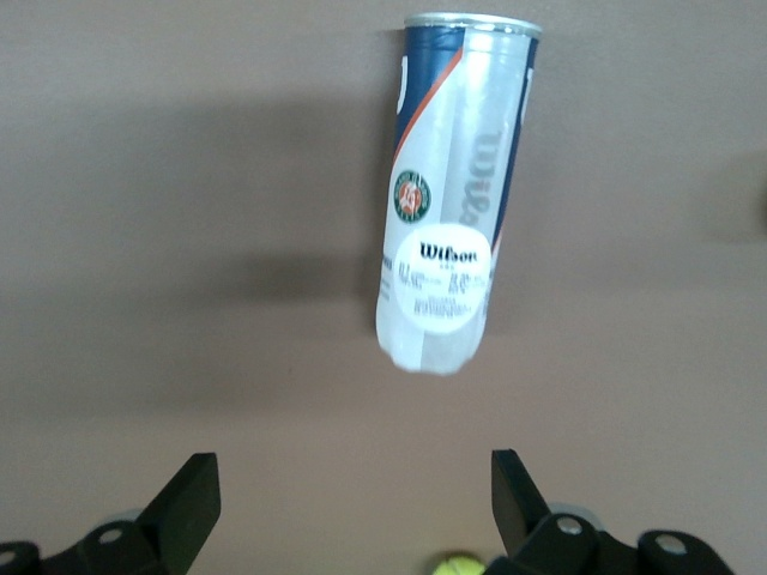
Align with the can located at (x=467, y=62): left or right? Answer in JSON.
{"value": "right"}
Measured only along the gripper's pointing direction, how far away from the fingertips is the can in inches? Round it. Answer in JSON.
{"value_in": 4}
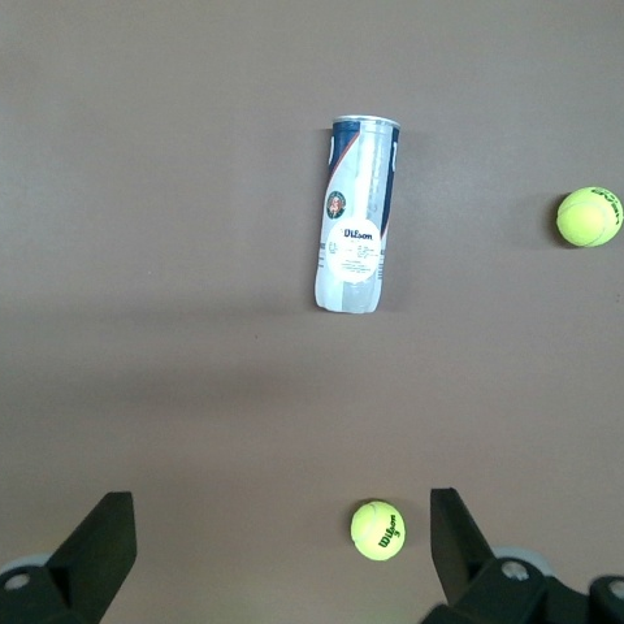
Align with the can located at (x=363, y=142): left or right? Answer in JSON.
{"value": "right"}
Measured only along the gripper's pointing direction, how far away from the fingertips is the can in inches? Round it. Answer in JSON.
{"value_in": 15}
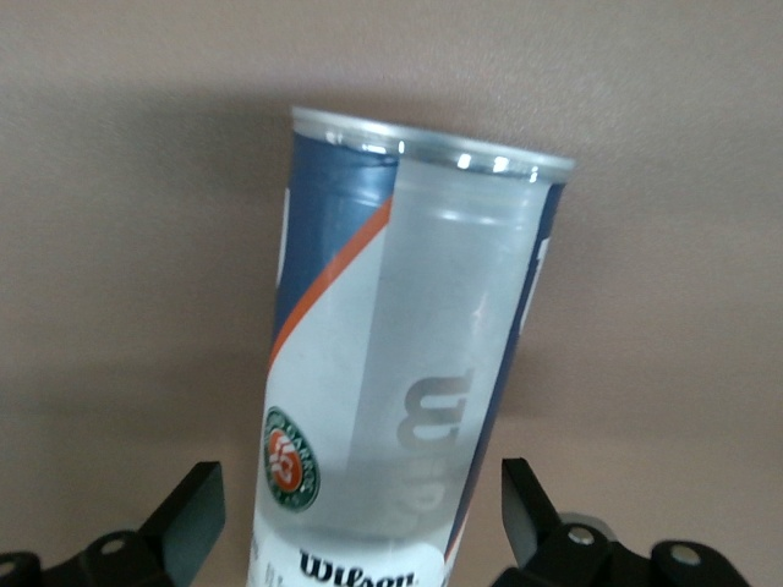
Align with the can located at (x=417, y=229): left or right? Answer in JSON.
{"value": "right"}
